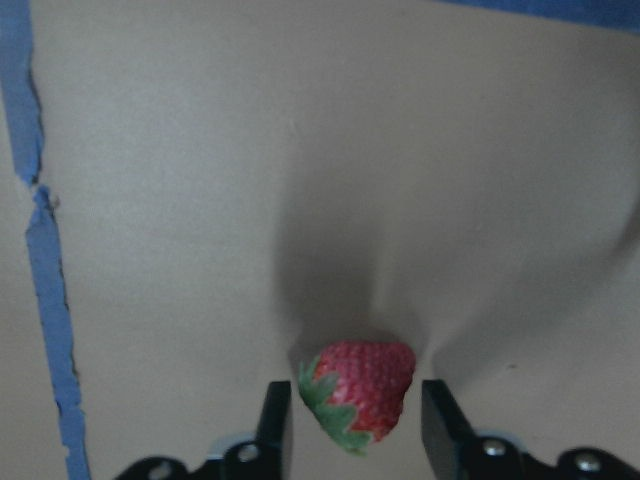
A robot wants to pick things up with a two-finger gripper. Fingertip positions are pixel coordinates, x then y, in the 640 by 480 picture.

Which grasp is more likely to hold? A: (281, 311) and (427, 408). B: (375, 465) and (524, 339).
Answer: A

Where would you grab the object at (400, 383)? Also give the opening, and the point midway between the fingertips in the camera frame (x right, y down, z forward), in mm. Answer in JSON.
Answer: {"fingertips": [[266, 371], [450, 359]], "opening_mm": 58, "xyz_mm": [11, 39, 147]}

